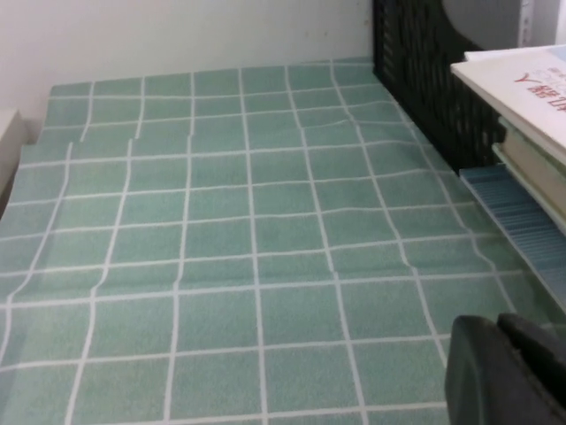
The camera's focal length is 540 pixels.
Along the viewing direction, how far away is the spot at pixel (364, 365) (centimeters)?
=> That's 28.5 cm.
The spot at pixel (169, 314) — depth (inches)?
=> The camera is 12.4 in from the spot at pixel (169, 314).
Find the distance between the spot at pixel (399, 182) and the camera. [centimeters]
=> Roughly 40.8 cm from the viewpoint.
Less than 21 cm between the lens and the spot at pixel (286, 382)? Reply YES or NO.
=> NO.
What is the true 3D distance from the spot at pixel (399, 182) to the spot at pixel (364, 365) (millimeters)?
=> About 167 mm.
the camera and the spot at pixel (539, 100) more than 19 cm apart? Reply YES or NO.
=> YES.
